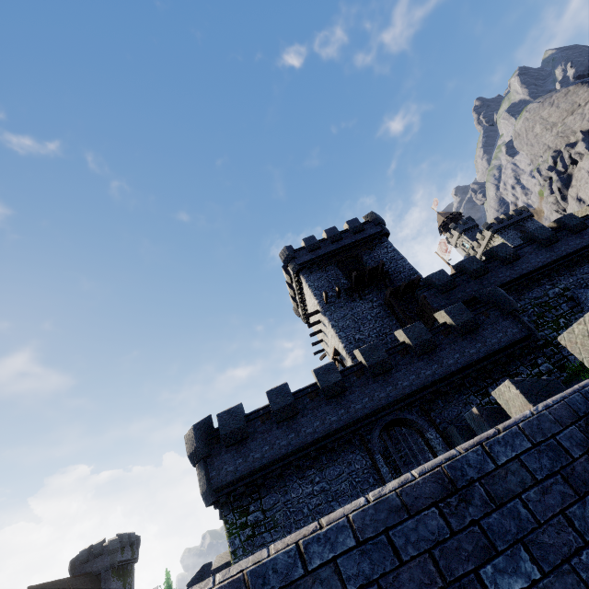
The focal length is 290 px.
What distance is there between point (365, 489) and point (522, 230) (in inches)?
2807

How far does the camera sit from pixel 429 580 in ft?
4.33

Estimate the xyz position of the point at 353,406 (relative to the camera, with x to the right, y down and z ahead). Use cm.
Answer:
(329, 620, 1633)

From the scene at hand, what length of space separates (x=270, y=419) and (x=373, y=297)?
47.8ft

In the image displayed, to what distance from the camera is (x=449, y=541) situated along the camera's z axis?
138 cm

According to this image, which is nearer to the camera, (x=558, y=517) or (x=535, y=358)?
(x=558, y=517)

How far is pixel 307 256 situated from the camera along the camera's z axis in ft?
97.9

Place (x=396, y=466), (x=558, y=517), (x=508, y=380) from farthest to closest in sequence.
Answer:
(x=396, y=466), (x=508, y=380), (x=558, y=517)

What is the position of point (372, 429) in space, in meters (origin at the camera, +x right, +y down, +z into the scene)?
(4.21, 7.30, 15.95)

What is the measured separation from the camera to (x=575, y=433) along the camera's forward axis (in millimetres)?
1739

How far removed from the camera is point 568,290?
2214 centimetres

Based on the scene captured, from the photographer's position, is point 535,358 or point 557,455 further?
point 535,358

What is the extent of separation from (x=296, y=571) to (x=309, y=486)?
15839 millimetres

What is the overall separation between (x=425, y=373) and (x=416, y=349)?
1.40 metres

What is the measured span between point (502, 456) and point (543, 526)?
0.31 metres

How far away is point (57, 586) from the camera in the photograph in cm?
3984

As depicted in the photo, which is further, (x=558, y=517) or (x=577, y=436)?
(x=577, y=436)

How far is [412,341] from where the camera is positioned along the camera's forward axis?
17500mm

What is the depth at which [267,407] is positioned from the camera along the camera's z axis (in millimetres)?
17047

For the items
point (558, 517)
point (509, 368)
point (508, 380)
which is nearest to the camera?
point (558, 517)

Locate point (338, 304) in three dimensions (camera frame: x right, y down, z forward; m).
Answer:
(3.93, 0.87, 26.48)

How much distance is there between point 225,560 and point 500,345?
1978 centimetres

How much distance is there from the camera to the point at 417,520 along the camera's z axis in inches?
56.9
